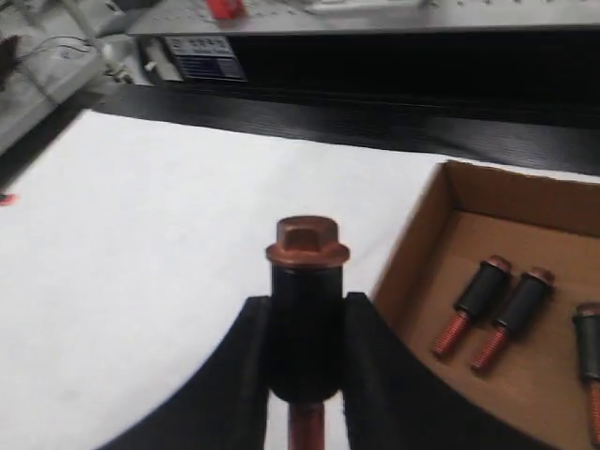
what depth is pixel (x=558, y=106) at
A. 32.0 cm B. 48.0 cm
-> B
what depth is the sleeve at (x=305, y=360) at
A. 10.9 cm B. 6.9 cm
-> A
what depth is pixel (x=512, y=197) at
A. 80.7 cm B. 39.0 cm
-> B
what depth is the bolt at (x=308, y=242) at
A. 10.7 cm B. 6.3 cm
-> A
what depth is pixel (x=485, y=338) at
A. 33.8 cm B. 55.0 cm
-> A
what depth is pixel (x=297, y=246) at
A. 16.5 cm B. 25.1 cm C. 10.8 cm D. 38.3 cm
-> C
